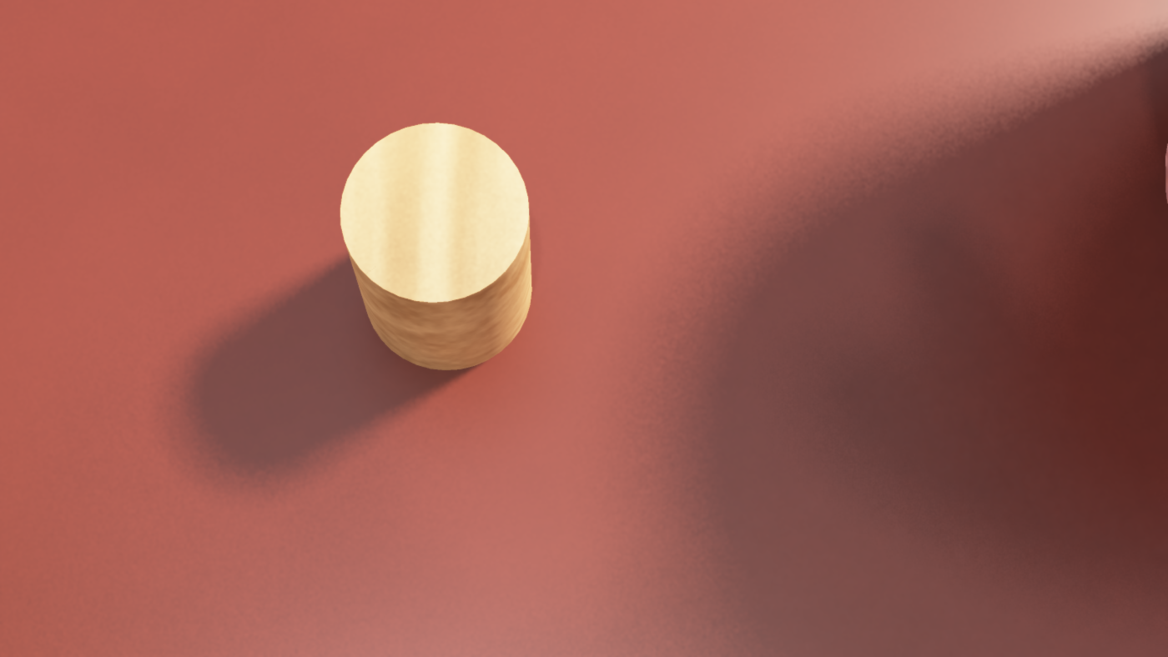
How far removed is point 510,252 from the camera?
0.301 metres

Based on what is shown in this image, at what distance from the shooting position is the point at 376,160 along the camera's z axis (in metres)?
0.305

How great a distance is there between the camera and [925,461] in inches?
13.17

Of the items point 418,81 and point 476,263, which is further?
point 418,81

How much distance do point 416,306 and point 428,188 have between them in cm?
1.7

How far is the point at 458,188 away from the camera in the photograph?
304 mm

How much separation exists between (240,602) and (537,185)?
8.1 cm

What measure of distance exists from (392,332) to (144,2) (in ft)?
0.247

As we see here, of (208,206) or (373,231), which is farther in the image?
(208,206)

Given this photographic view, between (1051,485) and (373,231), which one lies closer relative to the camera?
(373,231)

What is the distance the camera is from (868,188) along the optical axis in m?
0.346

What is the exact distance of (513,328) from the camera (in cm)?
33.3

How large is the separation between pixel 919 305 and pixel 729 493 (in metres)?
0.043

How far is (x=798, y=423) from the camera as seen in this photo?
0.336 meters

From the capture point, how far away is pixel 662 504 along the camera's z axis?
33.2cm

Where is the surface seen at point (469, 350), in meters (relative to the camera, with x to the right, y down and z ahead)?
(-0.018, 0.003, 0.328)

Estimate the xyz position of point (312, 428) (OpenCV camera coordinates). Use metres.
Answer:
(-0.043, 0.016, 0.335)

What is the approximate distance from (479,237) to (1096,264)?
0.347 ft

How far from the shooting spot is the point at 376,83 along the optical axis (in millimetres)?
350

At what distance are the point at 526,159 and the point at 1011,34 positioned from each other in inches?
3.27

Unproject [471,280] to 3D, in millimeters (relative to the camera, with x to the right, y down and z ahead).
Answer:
(-16, -7, 300)
